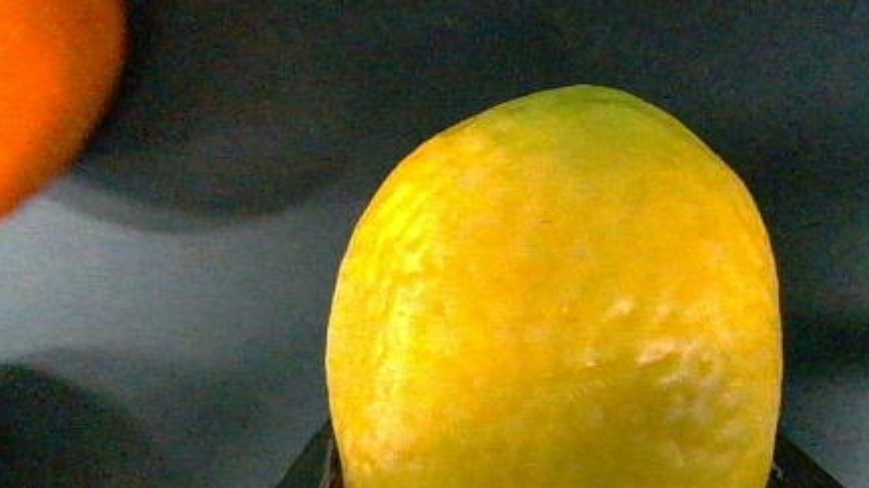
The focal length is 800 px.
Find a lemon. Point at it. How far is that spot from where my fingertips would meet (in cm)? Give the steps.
Where the fingertips would meet: at (536, 446), depth ≈ 10.0 cm
Lemon: at (556, 328), depth ≈ 7.1 cm
Ahead = object depth - fingertip depth = 7.1 - 10.0 = -2.9 cm
Right of the fingertips ≈ -0.1 cm
Down from the fingertips ≈ -1.7 cm
Distance = sqrt(ahead^2 + right^2 + down^2) = sqrt((-2.9)^2 + (-0.1)^2 + (-1.7)^2) = 3.4 cm
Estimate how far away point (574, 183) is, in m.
0.075
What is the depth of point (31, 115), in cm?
12.1
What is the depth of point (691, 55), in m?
0.131
